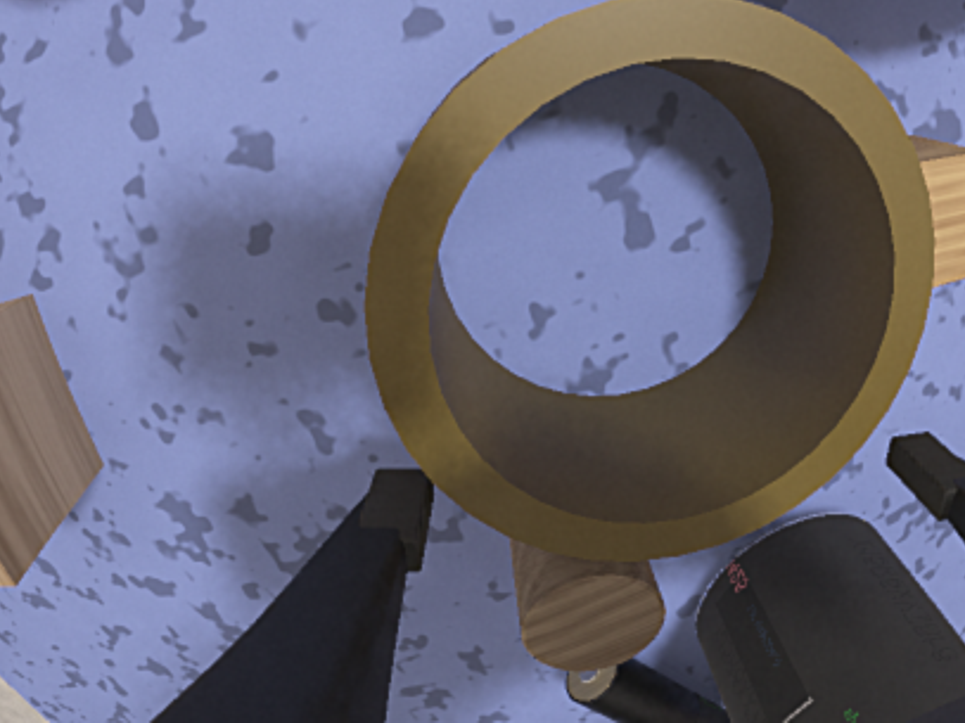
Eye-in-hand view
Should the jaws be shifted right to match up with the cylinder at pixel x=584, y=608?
no

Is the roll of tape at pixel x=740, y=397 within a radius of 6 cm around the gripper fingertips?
yes

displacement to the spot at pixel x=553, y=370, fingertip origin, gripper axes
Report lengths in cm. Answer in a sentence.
Head 2.2 cm left, 0.6 cm up and 3.5 cm forward.

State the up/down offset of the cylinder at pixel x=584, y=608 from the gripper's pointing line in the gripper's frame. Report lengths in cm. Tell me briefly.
2.1 cm down in the wrist view.

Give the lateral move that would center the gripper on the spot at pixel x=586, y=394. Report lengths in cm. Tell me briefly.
Something like 1.4 cm left.

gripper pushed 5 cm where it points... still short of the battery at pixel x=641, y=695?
no

